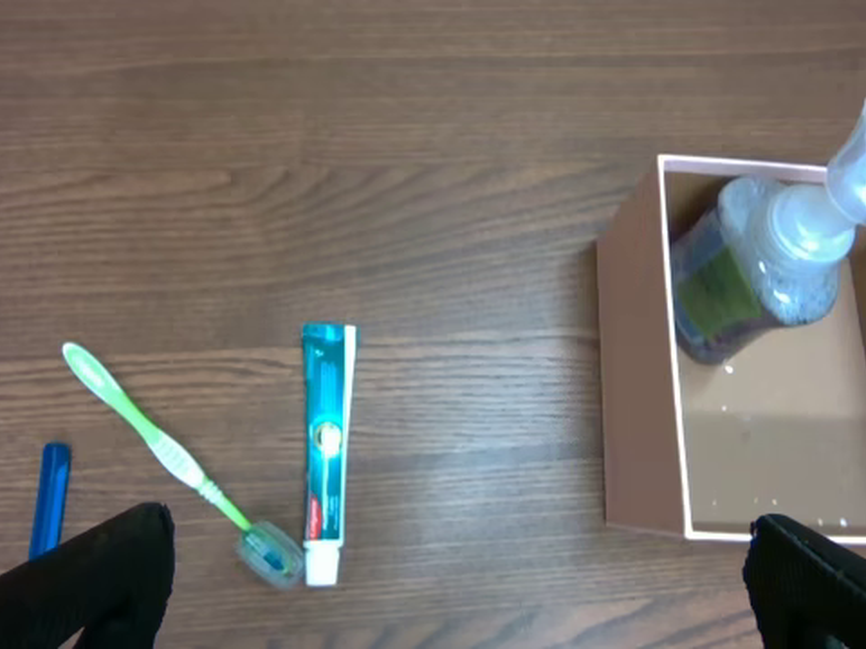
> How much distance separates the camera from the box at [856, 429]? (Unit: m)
0.375 m
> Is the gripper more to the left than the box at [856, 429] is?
yes
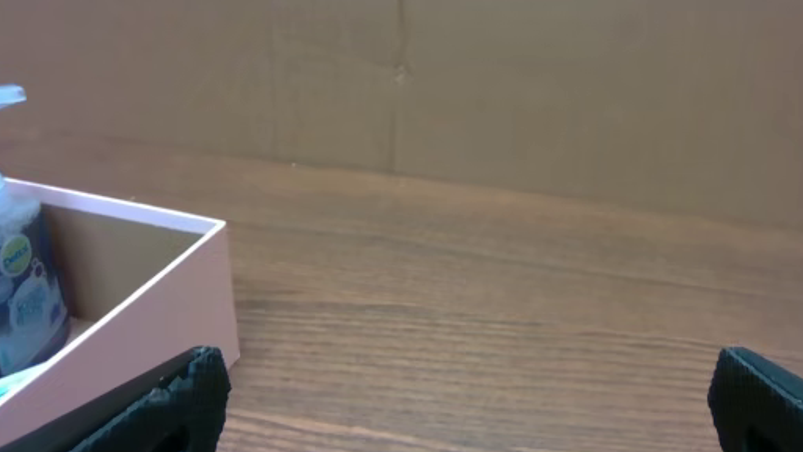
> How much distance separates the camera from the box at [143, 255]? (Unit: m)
0.318 m
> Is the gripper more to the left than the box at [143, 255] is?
no
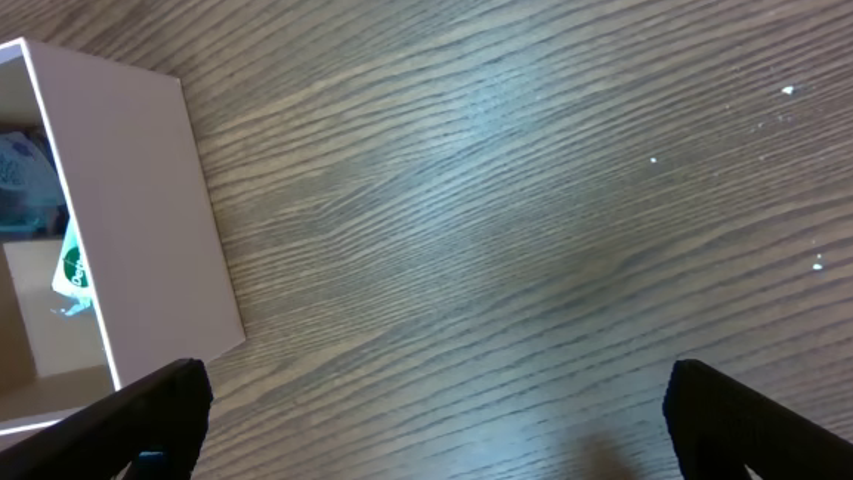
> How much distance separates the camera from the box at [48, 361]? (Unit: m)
0.364 m
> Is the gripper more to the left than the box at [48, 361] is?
no
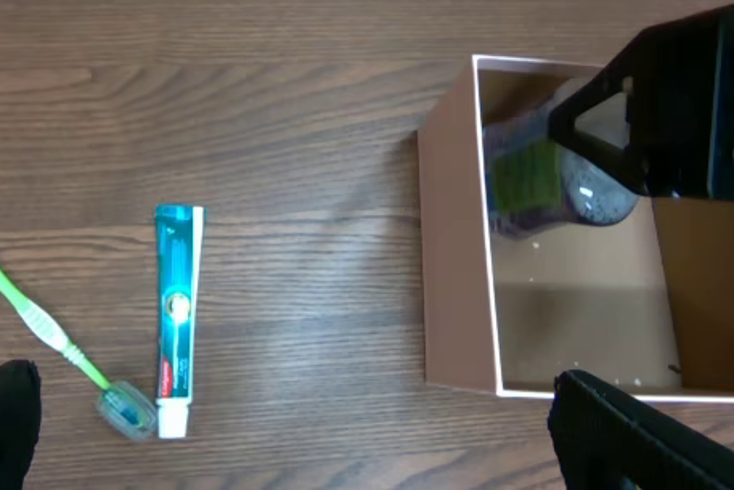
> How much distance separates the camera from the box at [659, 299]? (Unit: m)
0.375 m
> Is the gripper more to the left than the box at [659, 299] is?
yes
